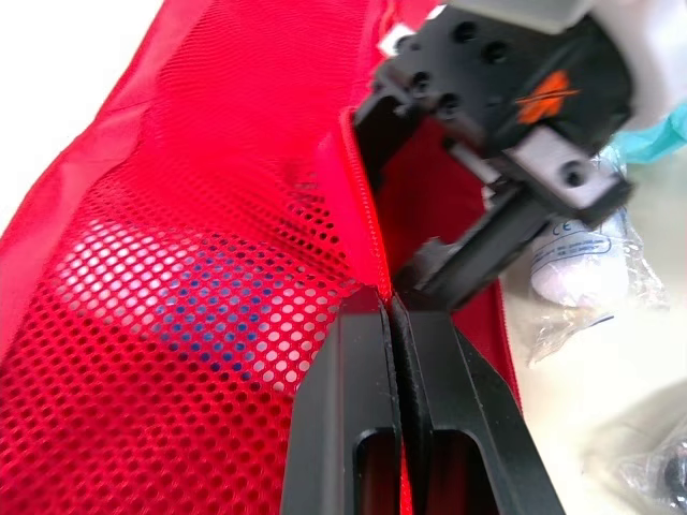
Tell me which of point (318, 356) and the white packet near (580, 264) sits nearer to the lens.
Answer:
The closer one is point (318, 356).
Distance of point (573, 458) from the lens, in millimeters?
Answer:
Somewhere near 134 millimeters.
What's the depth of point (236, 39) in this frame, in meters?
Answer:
0.229 meters or so.
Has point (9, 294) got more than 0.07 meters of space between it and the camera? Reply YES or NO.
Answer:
YES
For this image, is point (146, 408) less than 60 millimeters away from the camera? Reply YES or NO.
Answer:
NO
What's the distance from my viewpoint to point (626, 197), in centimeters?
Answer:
9.5 centimeters from the camera.
